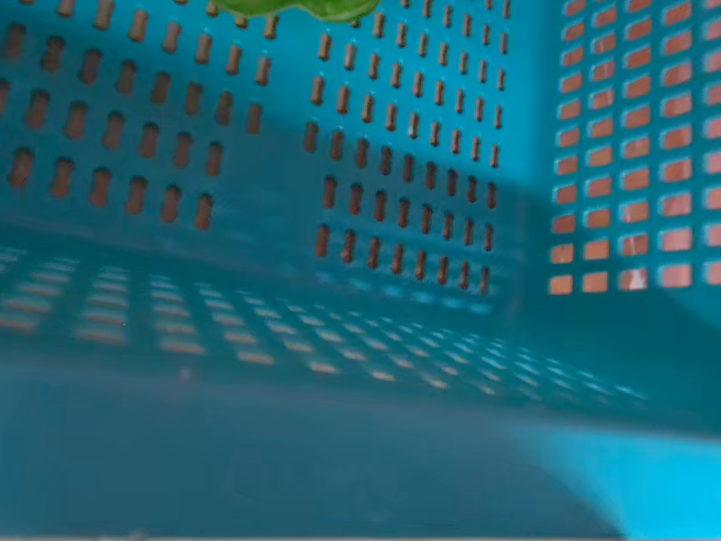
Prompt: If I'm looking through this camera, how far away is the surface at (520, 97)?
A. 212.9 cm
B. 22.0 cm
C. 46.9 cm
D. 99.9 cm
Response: B

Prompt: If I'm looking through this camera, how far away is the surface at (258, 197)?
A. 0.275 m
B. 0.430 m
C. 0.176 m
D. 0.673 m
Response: C

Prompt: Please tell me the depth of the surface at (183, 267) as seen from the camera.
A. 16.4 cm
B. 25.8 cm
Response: A

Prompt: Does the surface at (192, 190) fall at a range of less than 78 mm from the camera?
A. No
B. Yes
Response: A

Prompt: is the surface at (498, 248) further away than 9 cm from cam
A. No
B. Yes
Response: B

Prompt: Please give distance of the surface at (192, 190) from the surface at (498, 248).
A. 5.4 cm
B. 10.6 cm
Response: B

